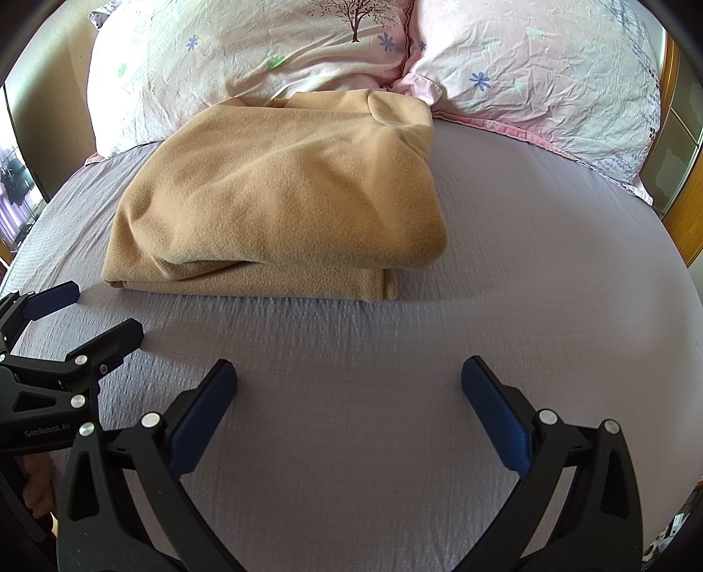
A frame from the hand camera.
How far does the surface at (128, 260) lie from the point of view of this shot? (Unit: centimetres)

11.0 cm

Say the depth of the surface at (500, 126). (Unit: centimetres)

23.6 cm

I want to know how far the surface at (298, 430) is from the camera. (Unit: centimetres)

9.3 cm

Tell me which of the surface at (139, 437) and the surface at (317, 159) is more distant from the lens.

the surface at (317, 159)

